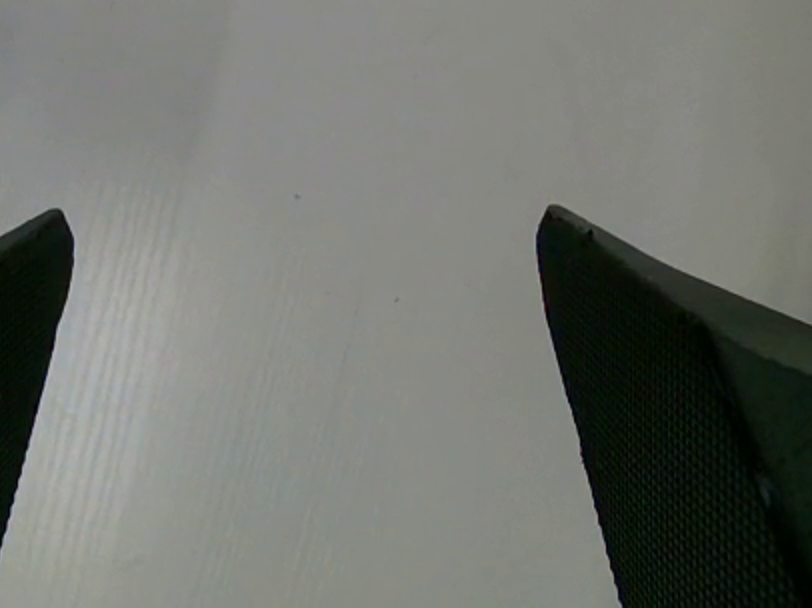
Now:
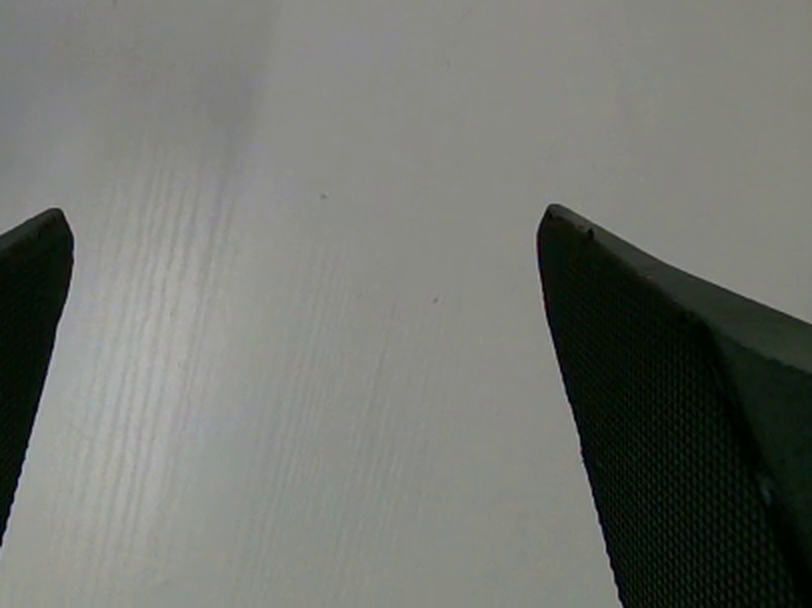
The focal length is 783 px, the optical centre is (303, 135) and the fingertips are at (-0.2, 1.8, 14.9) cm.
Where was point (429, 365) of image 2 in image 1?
[389, 360]
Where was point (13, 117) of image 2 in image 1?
[12, 112]
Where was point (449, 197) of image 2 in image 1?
[412, 203]
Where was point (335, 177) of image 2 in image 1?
[304, 179]
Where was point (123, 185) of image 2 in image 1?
[112, 177]
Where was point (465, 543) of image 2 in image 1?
[421, 531]
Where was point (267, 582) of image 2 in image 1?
[232, 562]
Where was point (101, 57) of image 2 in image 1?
[95, 58]
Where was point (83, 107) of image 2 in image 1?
[77, 104]
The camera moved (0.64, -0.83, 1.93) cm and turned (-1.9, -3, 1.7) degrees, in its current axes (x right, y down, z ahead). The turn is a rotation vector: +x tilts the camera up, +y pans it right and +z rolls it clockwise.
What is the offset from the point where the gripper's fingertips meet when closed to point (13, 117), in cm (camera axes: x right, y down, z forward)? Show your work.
Match in image 1: (12, 112)
Lens distortion: small
With the camera's turn undone = (12, 112) rotated by (1.9, 3, -1.7) degrees = (57, 95)
Parallax in x = 57 - 13 = 44 px
Pixels from centre = 57 - 303 = -246 px
Depth = (focal length * move right - pixels from centre * move ahead) / parallax = (783 * 0.64 - (-246) * 1.93) / 44 = (501.12 - (-474.78)) / 44 = 975.9 / 44 = 22.2 cm
Right of the camera = (x - centre x) * depth / focal length = (13 - 303) * 22.2 / 783 = -8.2 cm
Down from the camera = (y - centre y) * depth / focal length = (117 - 135) * 22.2 / 783 = -0.5 cm
From the fingertips = (right, down, depth) - fingertips = (-8.2, -0.5, 22.2) - (-0.2, 1.8, 14.9) = (-8.0, -2.3, 7.3) cm
Would the fingertips close on that exact spot? no
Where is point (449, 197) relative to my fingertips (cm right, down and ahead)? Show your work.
Match in image 1: (412, 203)
Lens distortion: small
With the camera's turn undone = (412, 203) rotated by (1.9, 3, -1.7) degrees = (455, 173)
Parallax in y = 173 - 197 = -24 px
Pixels from centre = 173 - 135 = 38 px
Depth = (focal length * move down - pixels from centre * move ahead) / parallax = (783 * (-0.83) - 38 * 1.93) / (-24) = (-649.89 - 73.34) / (-24) = -723.23 / (-24) = 30.1 cm
Right of the camera = (x - centre x) * depth / focal length = (449 - 303) * 30.1 / 783 = 5.6 cm
Down from the camera = (y - centre y) * depth / focal length = (197 - 135) * 30.1 / 783 = 2.4 cm
From the fingertips = (right, down, depth) - fingertips = (5.6, 2.4, 30.1) - (-0.2, 1.8, 14.9) = (5.8, 0.6, 15.2) cm
Would the fingertips close on that exact spot? no
